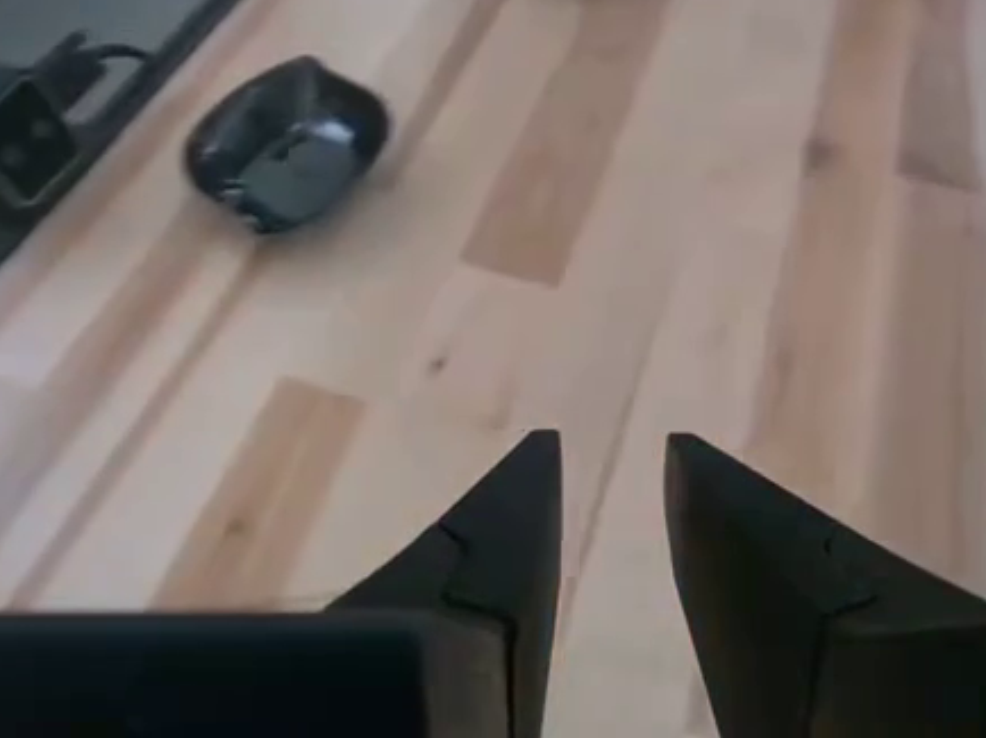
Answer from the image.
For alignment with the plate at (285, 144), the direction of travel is left.
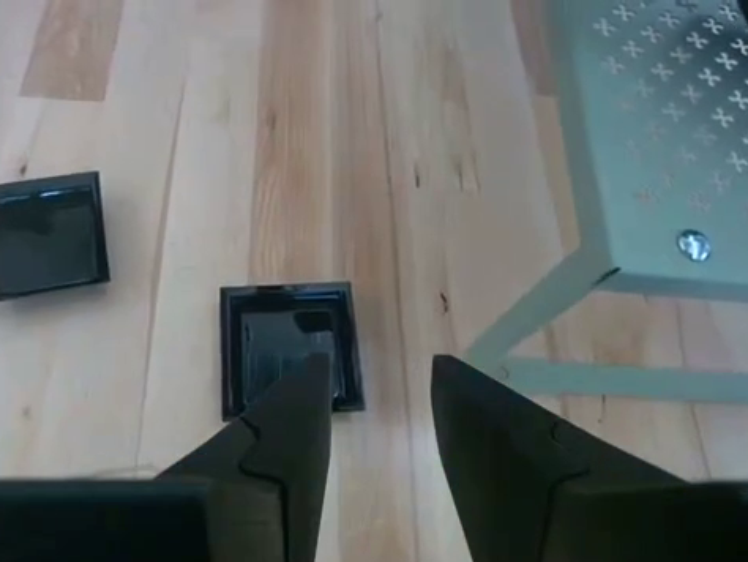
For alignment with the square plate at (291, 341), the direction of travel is left.
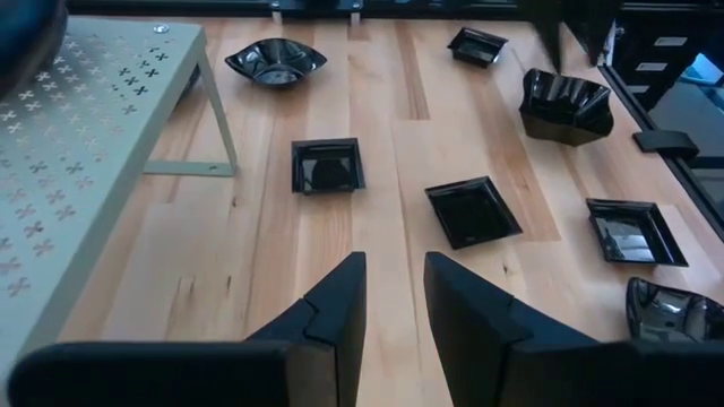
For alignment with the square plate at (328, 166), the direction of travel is left.
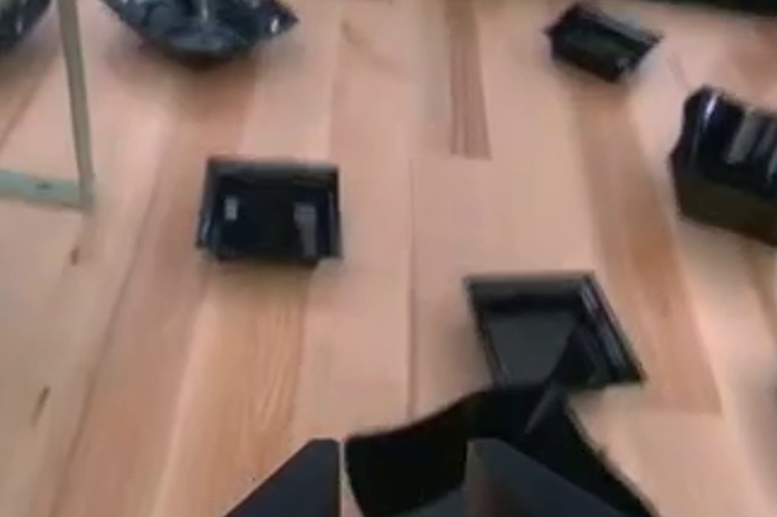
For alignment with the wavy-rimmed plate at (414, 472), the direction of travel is right.
